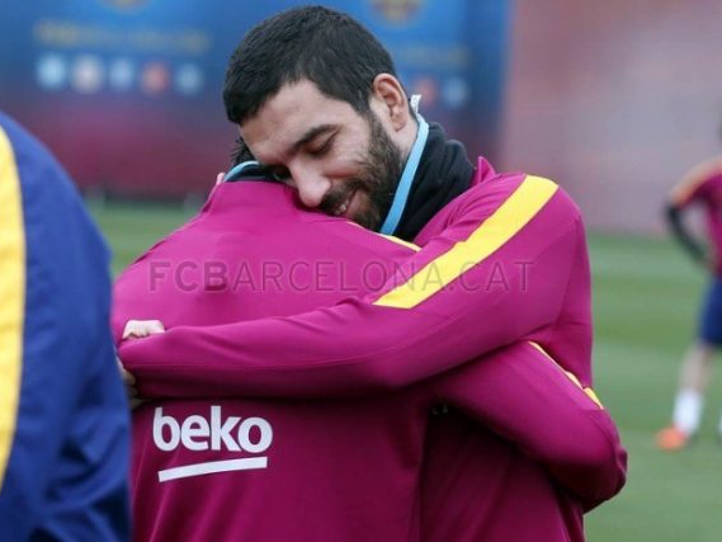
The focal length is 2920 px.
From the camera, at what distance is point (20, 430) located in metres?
2.91

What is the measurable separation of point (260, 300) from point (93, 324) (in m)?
1.29

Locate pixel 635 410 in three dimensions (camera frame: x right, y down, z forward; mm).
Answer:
(1905, 970, 20275)

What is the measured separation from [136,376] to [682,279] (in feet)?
118

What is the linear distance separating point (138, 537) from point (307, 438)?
1.27ft

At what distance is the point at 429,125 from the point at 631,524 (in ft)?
29.1

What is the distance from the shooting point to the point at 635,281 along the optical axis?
3905 centimetres

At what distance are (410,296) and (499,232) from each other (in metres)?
0.25

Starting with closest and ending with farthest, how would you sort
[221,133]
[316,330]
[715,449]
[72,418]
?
1. [72,418]
2. [316,330]
3. [715,449]
4. [221,133]

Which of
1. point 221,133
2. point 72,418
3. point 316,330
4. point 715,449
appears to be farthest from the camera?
point 221,133

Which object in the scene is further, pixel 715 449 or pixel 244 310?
pixel 715 449

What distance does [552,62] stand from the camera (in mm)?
53581

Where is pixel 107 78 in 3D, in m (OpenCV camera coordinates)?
(-4.60, -3.50, 52.85)

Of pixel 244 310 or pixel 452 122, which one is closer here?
pixel 244 310

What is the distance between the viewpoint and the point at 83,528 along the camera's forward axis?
319cm

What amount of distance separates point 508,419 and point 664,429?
48.8 ft

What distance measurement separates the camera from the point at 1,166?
301cm

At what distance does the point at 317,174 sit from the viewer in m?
4.56

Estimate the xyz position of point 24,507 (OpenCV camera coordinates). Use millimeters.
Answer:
(-340, 239, 2948)

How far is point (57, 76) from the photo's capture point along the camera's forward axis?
52473 millimetres

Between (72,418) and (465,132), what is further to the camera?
(465,132)

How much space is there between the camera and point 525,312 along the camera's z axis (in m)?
4.31

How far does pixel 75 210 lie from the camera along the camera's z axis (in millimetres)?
3094
